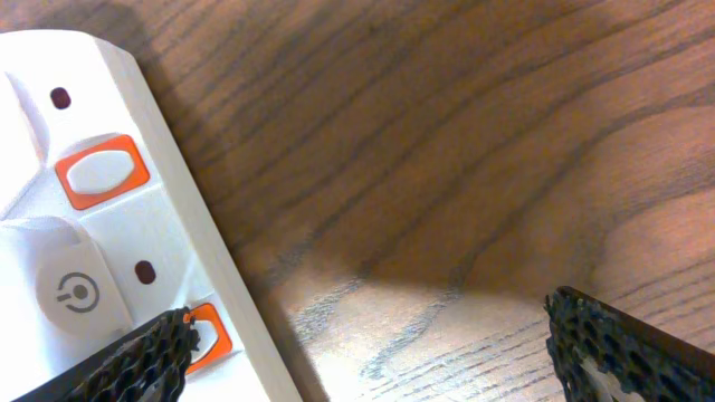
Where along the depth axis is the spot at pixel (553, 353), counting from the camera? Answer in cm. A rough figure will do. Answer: approximately 8cm
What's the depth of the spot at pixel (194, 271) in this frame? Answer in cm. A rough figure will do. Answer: approximately 10cm
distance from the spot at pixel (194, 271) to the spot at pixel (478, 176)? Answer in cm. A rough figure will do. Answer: approximately 9cm
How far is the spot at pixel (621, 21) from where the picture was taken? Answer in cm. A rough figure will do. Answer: approximately 10cm
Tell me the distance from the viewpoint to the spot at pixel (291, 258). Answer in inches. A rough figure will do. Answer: approximately 5in
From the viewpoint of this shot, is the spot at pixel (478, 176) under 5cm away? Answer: no
